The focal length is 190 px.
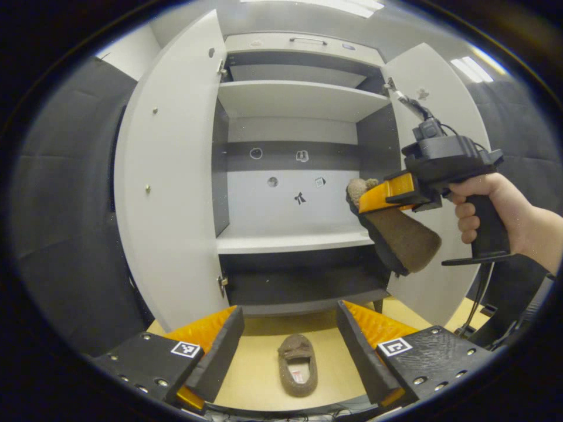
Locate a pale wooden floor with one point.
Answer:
[260,368]

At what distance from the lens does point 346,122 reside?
1.934 ft

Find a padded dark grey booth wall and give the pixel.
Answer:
[67, 193]

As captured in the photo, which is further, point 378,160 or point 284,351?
point 378,160

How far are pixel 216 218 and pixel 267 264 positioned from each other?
28.0 cm

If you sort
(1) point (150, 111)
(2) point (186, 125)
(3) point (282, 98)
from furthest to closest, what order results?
(3) point (282, 98), (2) point (186, 125), (1) point (150, 111)

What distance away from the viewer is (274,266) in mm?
631

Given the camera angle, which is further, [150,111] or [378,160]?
[378,160]

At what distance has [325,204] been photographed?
64.0 cm

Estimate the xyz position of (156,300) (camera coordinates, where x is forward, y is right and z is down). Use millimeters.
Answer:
(147, -136, 110)

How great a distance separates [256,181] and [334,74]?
1.694ft

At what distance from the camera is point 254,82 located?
346mm

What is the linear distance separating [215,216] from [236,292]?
0.249 metres

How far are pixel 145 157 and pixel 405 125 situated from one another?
0.513 metres

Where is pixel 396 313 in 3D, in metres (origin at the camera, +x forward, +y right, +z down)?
(0.414, 0.356, 0.359)

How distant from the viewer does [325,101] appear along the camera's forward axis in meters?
0.435

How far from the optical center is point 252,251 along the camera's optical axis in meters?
0.384

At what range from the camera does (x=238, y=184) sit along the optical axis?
1.997 feet

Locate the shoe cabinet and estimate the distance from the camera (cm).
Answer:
(296, 176), 61.6 cm

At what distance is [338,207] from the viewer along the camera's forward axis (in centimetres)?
64.5
